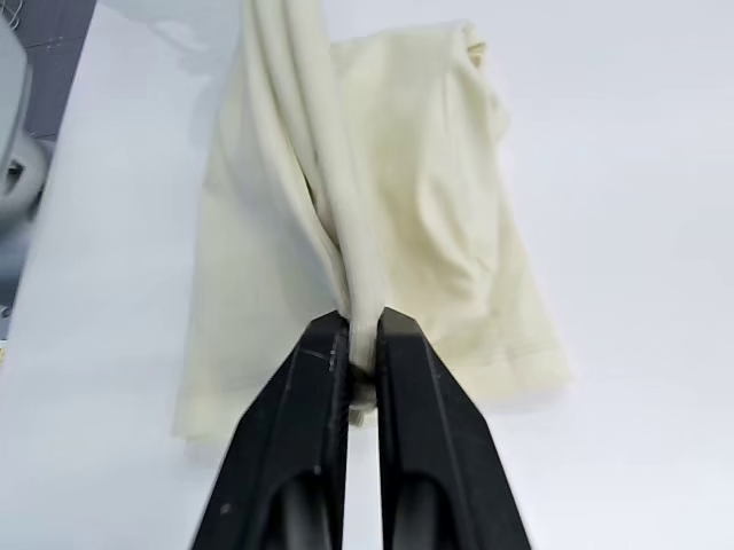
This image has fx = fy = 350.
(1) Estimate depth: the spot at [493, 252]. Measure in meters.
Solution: Approx. 0.185 m.
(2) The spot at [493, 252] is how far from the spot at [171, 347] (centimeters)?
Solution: Approx. 17.9 cm.
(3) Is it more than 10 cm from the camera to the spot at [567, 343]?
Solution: Yes.
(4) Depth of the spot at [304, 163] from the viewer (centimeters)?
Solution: Approx. 10.3 cm.
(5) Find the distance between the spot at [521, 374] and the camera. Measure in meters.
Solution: Approx. 0.171 m.
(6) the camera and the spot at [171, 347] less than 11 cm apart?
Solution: No.
